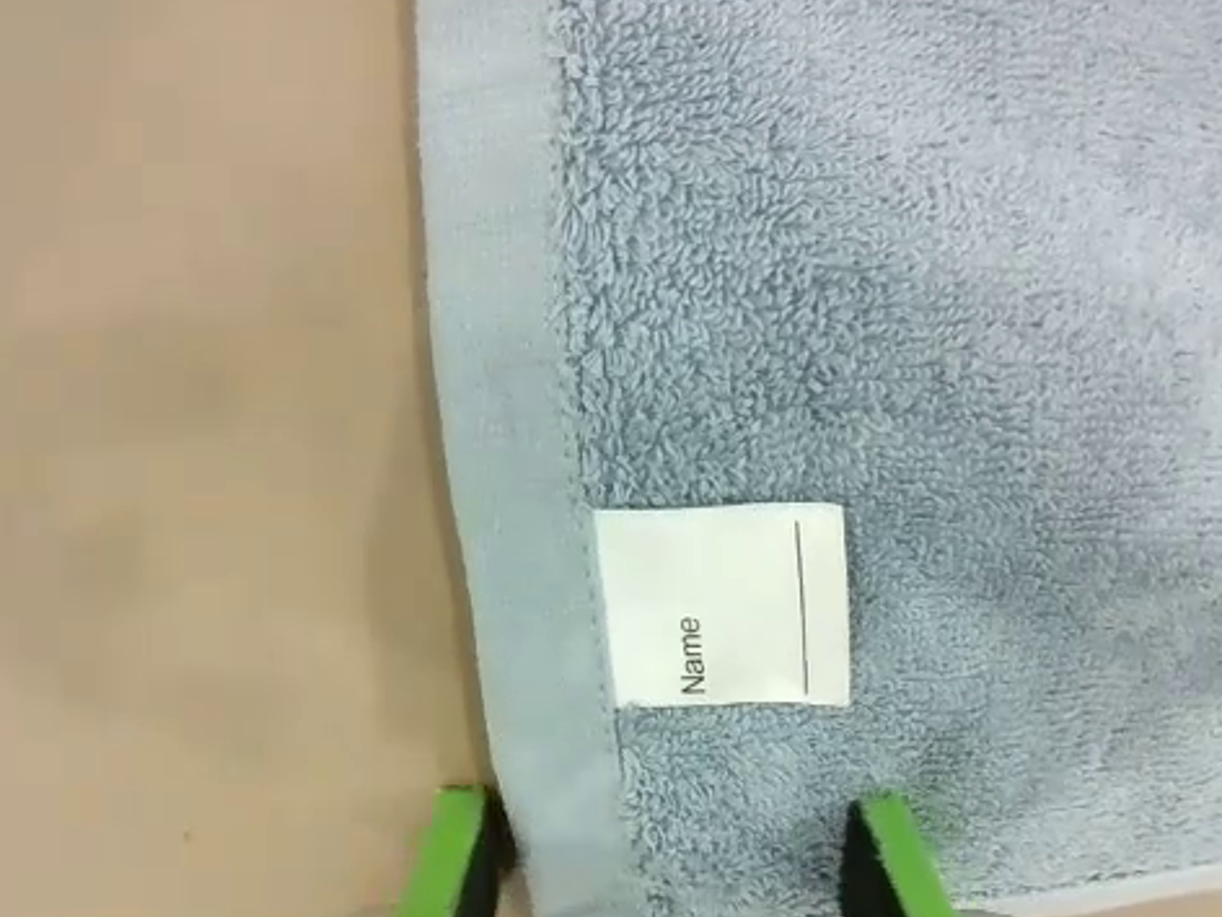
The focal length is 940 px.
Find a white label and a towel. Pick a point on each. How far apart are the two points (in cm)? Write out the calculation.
White label: pixel (723, 597), depth ~ 13.2 cm
Towel: pixel (1044, 265), depth ~ 11.2 cm
Offset in the image plane ~ 6.1 cm
Depth offset = 13.2 - 11.2 = 2.0 cm
Total distance = sqrt(offset in the image plane**2 + depth offset**2) = sqrt(6.1**2 + 2.0**2) = 6.4 cm
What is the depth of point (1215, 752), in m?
0.142
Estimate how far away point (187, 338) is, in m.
0.119
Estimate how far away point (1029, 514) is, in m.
0.126
